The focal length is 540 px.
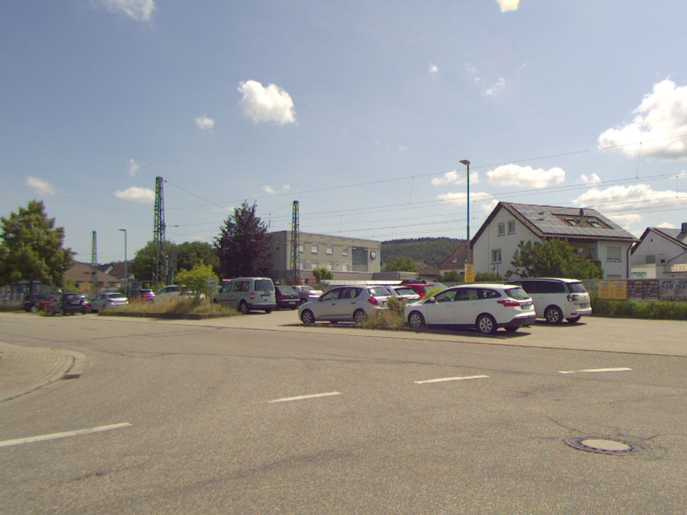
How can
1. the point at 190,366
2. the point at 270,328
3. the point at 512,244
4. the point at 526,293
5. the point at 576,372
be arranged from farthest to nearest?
the point at 512,244 → the point at 270,328 → the point at 526,293 → the point at 190,366 → the point at 576,372

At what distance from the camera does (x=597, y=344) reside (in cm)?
1250

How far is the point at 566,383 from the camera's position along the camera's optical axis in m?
8.22

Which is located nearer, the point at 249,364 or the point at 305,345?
the point at 249,364

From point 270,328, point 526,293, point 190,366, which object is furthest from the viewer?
point 270,328

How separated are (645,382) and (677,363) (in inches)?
89.0

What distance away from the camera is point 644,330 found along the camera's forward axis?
48.6ft

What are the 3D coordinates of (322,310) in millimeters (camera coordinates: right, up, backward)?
(-806, -1999, -21206)

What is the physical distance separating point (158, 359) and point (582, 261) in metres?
41.9

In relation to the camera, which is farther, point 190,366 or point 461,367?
point 190,366

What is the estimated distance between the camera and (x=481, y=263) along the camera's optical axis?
2337 inches

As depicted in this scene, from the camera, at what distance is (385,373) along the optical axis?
30.7 feet

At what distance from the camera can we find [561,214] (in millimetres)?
54705

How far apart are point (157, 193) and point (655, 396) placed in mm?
47993

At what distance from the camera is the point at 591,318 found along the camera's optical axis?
1911 centimetres

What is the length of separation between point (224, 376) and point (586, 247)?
164 ft

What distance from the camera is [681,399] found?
6847mm

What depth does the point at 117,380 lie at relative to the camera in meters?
9.48

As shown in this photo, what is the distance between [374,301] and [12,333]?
40.6 feet

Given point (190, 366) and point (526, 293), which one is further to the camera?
point (526, 293)

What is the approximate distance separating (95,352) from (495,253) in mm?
49042

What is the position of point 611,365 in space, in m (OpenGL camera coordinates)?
(5.03, -1.94, -9.80)

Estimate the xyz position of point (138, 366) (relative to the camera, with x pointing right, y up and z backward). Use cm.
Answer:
(-410, -211, -1119)
